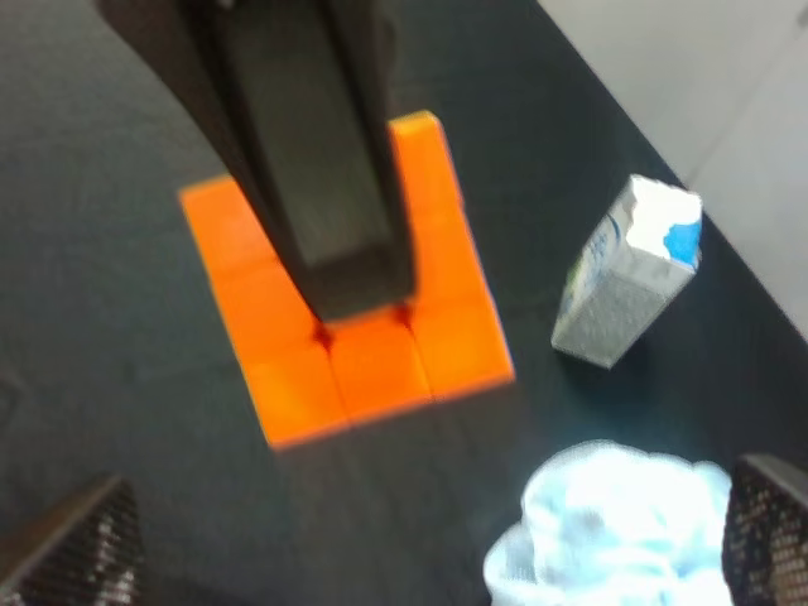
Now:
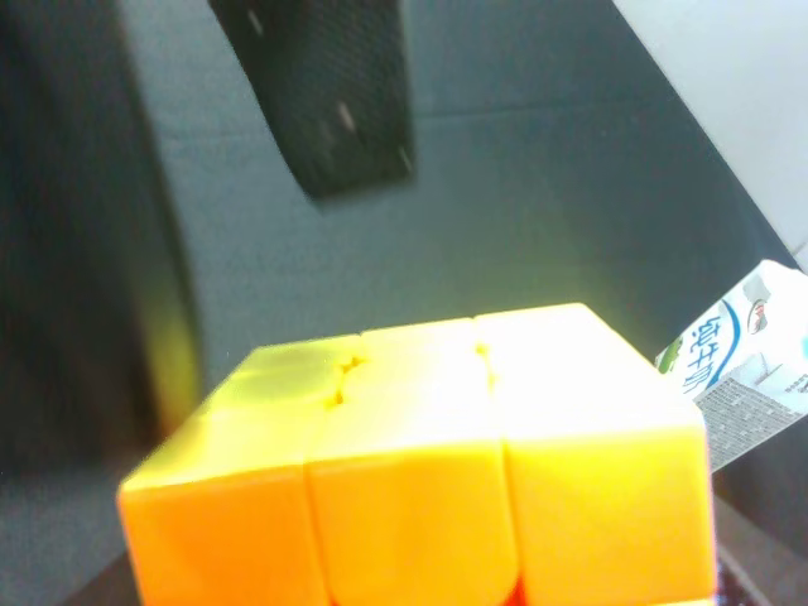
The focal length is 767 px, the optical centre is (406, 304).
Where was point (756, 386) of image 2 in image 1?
[630, 277]
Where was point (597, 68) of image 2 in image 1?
[509, 42]
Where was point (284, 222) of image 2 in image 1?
hidden
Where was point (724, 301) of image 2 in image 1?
[609, 215]
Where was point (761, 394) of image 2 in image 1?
[636, 283]
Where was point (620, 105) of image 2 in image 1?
[531, 72]
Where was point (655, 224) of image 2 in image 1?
[565, 168]
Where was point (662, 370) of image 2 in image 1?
[571, 283]
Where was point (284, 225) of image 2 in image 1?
hidden
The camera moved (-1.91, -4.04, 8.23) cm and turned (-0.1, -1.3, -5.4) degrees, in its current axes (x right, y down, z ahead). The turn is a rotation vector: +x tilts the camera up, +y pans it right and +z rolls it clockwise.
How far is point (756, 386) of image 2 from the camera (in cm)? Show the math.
Match in image 1: (630, 277)
Lens distortion: small
Corrected for the turn = (630, 277) rotated by (0.1, 1.3, 5.4) degrees = (651, 298)
Disparity in x = 651 - 756 = -105 px
Pixels from centre = 651 - 406 = 245 px
Depth = (focal length * move right - pixels from centre * move ahead) / disparity = (767 * (-1.91) - 245 * 8.23) / (-105) = (-1464.97 - 2016.35) / (-105) = -3481.32 / (-105) = 33.2 cm
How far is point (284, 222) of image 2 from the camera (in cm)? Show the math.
Match in image 1: hidden, so can't triangulate
Estimated depth: about 43.8 cm
